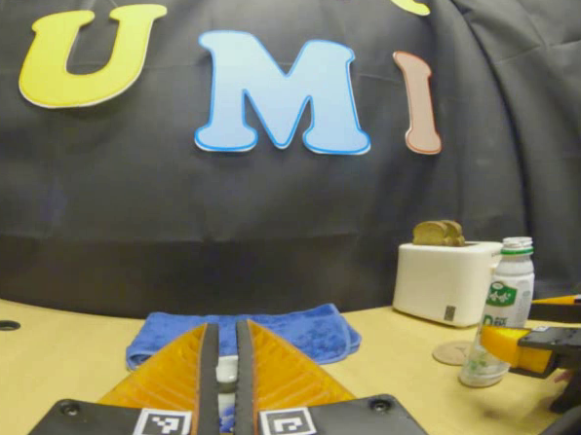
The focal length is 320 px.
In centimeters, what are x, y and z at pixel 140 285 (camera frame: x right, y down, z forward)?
(-27.7, 15.4, 53.0)

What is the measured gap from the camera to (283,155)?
1.975 feet

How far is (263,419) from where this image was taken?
0.059 meters

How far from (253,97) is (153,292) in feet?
1.600

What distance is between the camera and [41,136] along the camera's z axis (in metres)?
0.464

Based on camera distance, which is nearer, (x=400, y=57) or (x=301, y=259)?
(x=301, y=259)

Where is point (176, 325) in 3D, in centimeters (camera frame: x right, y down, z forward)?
(-18.1, 21.3, 47.3)

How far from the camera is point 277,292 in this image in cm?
59.6

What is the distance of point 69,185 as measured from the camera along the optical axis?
0.489 metres

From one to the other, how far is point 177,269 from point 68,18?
75.5 cm

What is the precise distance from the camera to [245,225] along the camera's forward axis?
1.897ft

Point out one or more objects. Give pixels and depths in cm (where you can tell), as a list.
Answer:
- blue towel [317,330]: 47.6 cm
- teapot lid [227,370]
- white toaster [442,281]: 52.5 cm
- water bottle [498,308]
- coaster [450,353]: 39.2 cm

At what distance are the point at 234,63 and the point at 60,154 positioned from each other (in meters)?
0.431

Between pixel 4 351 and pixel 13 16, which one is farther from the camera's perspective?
pixel 13 16

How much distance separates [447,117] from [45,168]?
3.211ft

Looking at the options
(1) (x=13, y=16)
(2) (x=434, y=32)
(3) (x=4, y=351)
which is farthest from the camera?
(2) (x=434, y=32)

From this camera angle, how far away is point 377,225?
2.143 ft

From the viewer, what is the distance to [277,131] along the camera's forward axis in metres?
0.601
